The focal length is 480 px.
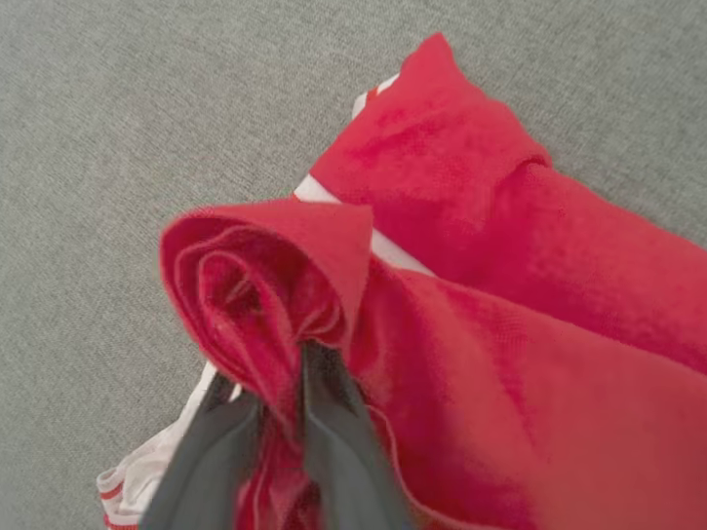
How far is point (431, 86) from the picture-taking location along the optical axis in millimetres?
155

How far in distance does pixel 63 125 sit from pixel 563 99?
196 mm

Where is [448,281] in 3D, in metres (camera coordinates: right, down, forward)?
(0.026, 0.005, 0.141)

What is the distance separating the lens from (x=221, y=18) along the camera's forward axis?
18.6 centimetres

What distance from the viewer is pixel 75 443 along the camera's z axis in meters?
0.178

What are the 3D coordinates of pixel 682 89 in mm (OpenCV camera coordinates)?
(93, -50, 149)

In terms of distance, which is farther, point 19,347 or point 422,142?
point 19,347

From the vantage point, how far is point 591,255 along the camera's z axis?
138mm

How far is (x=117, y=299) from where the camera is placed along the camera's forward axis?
0.582 feet

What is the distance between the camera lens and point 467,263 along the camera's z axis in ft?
0.472

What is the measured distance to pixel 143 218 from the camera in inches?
7.03

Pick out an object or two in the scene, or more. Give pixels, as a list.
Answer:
- garment [530,346]

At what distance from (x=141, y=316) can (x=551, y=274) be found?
13.8 centimetres

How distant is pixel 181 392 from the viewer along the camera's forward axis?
0.548 ft

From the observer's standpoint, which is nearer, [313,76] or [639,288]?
[639,288]

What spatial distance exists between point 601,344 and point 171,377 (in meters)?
0.134

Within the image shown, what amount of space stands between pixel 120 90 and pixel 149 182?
0.048 m
